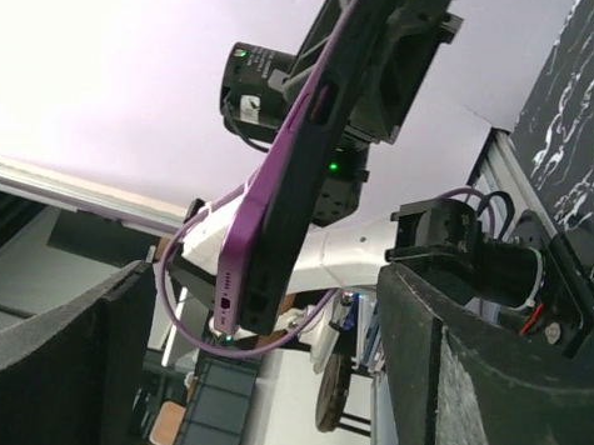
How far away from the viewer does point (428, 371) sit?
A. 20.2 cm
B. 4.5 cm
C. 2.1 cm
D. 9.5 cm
D
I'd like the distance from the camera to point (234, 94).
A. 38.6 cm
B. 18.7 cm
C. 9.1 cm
A
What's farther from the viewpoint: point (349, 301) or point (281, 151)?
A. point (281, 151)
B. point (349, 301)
B
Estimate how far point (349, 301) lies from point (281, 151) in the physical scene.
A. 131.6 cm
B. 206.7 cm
A
